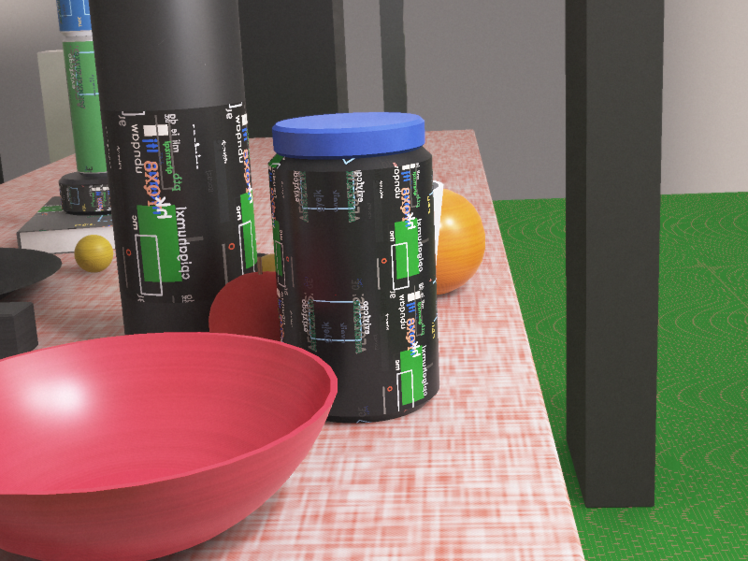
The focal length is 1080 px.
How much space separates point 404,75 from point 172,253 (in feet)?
5.957

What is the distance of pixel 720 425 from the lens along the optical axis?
233.5 centimetres

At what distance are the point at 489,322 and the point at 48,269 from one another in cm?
36.6

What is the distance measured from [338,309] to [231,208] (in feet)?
0.481

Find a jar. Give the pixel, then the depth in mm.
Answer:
[358,256], 526 mm

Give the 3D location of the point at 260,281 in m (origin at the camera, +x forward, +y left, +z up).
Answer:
(0.615, 0.065, -0.001)

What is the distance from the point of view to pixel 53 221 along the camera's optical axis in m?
1.023

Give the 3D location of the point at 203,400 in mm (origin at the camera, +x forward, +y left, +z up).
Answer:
(523, 83, -58)

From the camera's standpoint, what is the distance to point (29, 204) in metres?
1.265

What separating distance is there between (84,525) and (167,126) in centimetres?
30.4

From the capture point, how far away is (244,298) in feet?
1.992

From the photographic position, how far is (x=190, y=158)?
2.063 feet

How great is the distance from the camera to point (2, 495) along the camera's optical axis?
364 mm

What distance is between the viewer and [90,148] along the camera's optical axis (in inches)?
40.88

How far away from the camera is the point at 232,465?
0.381 meters

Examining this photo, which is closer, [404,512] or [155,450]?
[404,512]

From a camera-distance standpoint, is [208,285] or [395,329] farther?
[208,285]

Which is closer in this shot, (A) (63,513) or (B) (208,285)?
(A) (63,513)
